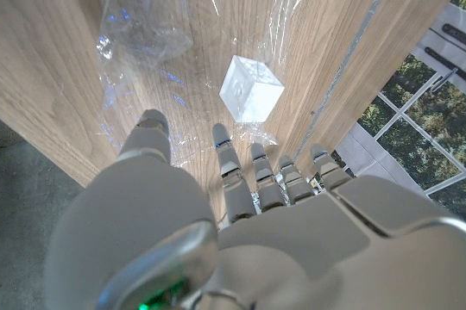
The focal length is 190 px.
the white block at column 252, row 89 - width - 2.8 inches
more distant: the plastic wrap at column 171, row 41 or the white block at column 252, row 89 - The white block
